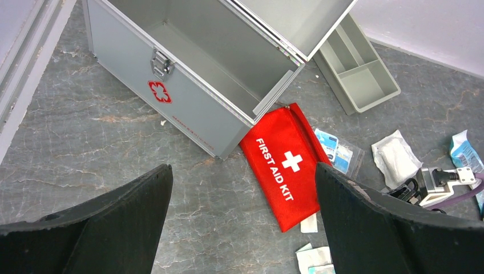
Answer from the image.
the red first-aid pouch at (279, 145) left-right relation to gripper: right
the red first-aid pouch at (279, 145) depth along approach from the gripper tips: 18 centimetres
